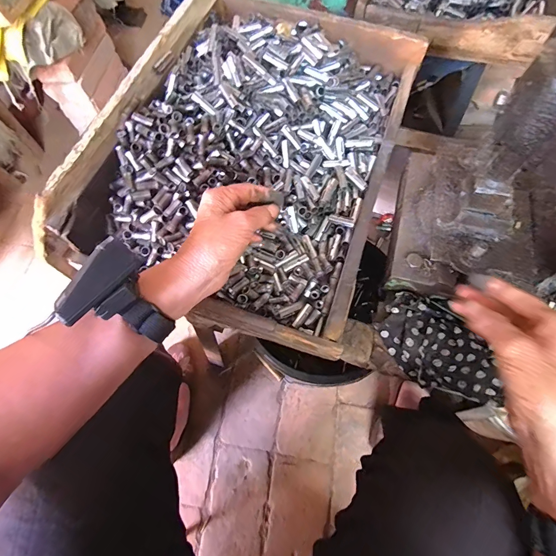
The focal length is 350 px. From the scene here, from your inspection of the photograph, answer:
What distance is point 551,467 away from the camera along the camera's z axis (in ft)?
0.834

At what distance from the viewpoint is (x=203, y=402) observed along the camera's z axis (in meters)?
0.772

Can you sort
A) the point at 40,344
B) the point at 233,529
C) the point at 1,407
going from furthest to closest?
the point at 233,529 → the point at 40,344 → the point at 1,407

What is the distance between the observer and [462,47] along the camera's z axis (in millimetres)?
565

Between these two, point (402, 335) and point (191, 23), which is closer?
point (402, 335)

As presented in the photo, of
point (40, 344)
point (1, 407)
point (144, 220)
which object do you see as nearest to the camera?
point (1, 407)

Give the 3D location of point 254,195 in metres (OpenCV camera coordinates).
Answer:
(-0.025, -0.089, 0.360)

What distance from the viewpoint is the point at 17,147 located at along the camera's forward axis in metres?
0.984

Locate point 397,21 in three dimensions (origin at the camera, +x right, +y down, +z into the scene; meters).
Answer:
(0.202, -0.435, 0.562)

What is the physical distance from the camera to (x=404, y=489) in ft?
1.143

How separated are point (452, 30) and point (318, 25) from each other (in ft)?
0.732

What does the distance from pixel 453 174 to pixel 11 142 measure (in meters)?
1.150

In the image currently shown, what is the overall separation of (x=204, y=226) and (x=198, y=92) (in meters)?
0.245

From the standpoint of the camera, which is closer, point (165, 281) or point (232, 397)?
point (165, 281)

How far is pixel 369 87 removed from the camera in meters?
0.526

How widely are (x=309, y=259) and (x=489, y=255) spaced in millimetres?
213

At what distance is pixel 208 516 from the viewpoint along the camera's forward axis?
701 millimetres

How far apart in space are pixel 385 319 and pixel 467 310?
0.121 metres

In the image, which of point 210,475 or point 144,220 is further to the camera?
point 210,475

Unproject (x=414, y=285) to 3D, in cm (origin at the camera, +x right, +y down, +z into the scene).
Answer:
(17.0, 0.8, 43.6)

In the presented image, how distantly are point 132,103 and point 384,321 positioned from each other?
426 millimetres

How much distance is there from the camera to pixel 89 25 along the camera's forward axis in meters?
0.884

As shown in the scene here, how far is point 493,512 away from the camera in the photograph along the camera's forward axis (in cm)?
29.1
